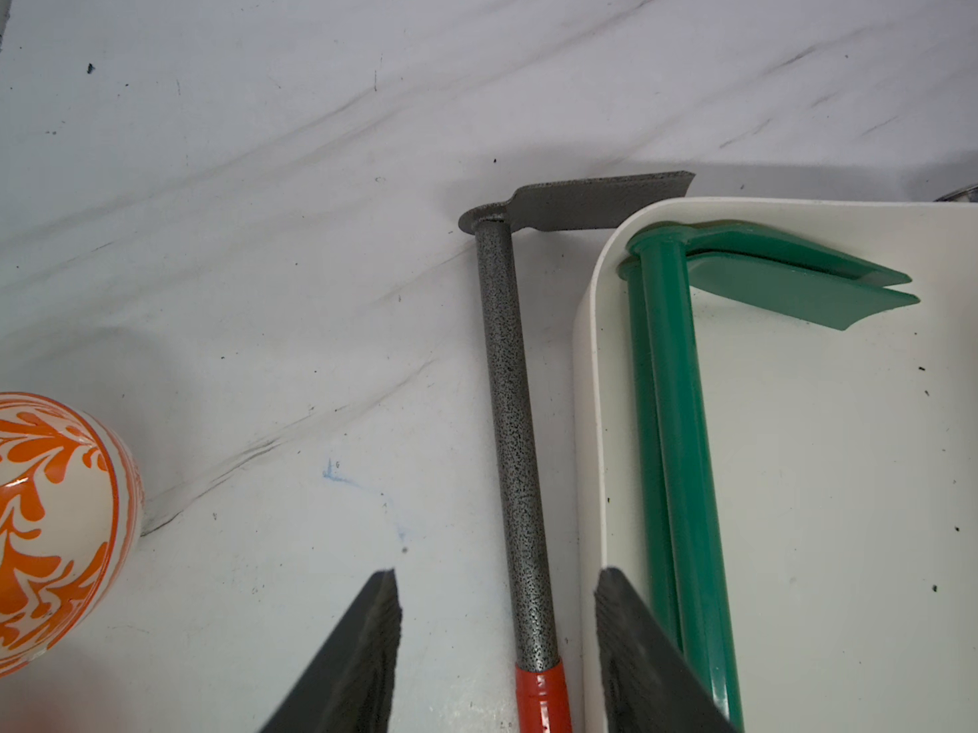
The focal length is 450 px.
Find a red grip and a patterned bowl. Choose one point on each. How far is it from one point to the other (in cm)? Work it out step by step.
Red grip: pixel (540, 687), depth ≈ 22.5 cm
Patterned bowl: pixel (2, 509), depth ≈ 23.1 cm
Offset in the image plane ≈ 28.8 cm
Depth offset = 23.1 - 22.5 = 0.6 cm
Total distance = √(offset in the image plane² + depth offset²) = √(28.8² + 0.6²) = 28.8 cm
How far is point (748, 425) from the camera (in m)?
0.267
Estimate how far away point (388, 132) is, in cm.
30.2
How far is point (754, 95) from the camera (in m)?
0.314
